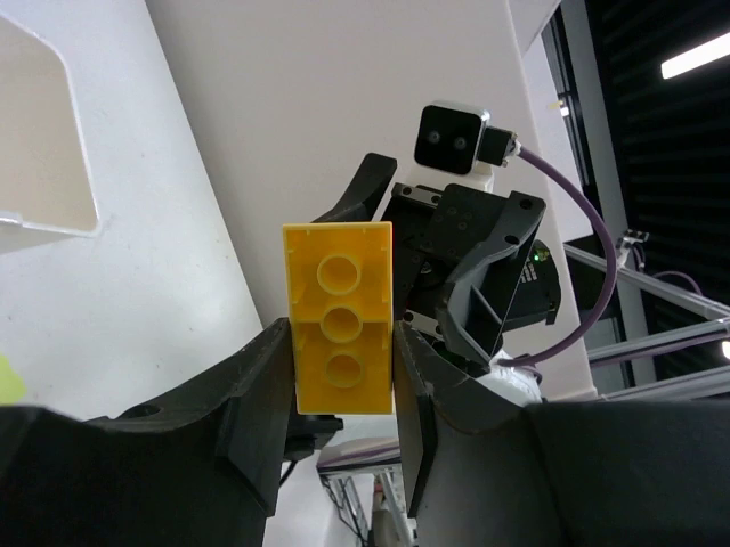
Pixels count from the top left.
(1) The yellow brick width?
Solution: 3.2 cm
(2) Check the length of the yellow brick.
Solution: 6.2 cm
